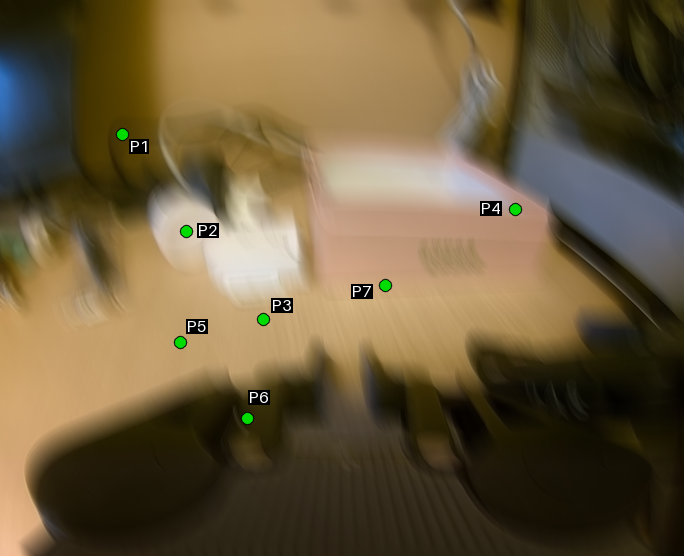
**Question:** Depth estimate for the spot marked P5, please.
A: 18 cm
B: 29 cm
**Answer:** A

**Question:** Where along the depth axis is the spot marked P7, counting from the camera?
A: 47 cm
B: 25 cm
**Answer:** B

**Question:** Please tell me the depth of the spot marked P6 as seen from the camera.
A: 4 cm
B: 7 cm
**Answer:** B

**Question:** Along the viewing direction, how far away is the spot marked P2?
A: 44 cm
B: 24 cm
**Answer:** B

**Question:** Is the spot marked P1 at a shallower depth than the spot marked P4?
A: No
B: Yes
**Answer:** A

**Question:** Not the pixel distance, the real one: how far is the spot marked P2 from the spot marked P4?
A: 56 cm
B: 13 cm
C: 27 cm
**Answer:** C

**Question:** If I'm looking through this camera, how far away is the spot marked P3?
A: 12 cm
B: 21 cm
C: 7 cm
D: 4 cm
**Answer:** B

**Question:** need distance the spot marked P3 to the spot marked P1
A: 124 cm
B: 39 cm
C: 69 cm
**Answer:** B

